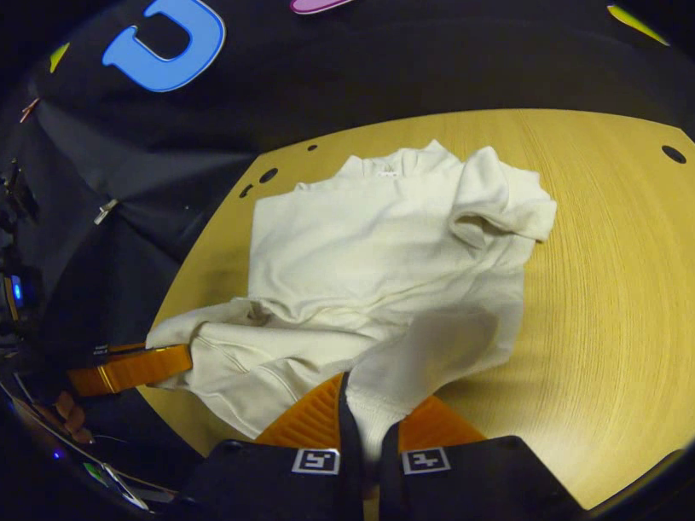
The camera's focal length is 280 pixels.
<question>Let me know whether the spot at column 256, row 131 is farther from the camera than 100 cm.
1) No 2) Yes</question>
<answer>1</answer>
